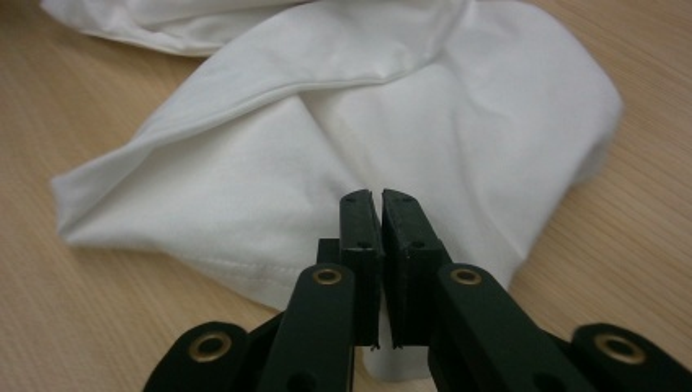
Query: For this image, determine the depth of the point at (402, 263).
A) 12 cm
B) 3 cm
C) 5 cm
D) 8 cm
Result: D) 8 cm
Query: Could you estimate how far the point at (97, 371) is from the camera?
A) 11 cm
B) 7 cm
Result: A) 11 cm
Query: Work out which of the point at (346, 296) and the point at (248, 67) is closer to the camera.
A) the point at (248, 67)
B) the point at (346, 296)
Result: B) the point at (346, 296)
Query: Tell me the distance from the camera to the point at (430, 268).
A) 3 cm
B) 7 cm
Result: B) 7 cm
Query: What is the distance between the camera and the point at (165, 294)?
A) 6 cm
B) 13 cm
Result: B) 13 cm
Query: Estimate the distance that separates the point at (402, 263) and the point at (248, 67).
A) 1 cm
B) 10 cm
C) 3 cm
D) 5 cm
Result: B) 10 cm
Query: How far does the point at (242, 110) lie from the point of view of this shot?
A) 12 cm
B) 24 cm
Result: A) 12 cm
